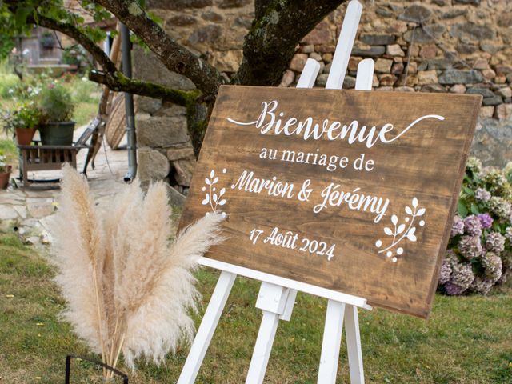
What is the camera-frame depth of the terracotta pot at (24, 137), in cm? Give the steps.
Opposite edges: (15, 133), (35, 133)
Physical span across the view: about 22.2 cm
Span in the image = 35 - 15 = 20 px
Focal length: about 570 px
Depth = focal length * physical span / span in the image = 570 * 22.2 / 20 = 632.7 cm
